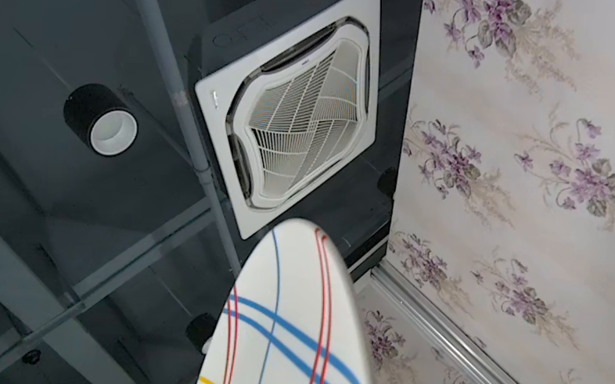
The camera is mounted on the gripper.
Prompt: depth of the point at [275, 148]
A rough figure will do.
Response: 247cm

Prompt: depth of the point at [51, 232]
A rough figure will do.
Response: 279cm

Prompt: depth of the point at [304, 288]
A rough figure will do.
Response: 15cm

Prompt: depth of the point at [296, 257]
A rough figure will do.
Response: 16cm

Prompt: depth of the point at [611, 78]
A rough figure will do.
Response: 46cm

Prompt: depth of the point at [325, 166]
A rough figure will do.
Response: 282cm

